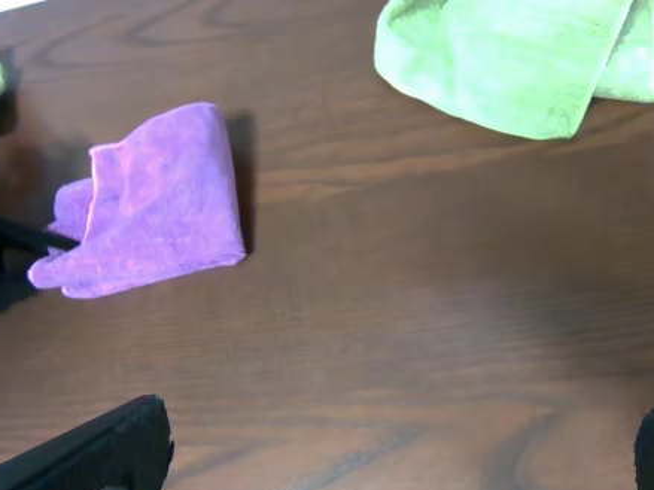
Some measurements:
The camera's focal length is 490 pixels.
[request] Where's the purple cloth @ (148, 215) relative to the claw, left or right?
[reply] I'd say left.
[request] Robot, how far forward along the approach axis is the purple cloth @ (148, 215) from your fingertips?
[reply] 26.9 cm in the pointing direction.
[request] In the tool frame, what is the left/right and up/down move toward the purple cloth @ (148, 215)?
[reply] Shift 19.0 cm to the left and 4.3 cm down.
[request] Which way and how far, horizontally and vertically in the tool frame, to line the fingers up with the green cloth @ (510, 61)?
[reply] Aligning the claw with the green cloth @ (510, 61) in gripper coordinates takes 8.0 cm to the right and 6.1 cm up.
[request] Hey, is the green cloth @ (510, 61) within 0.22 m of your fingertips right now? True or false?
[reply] False
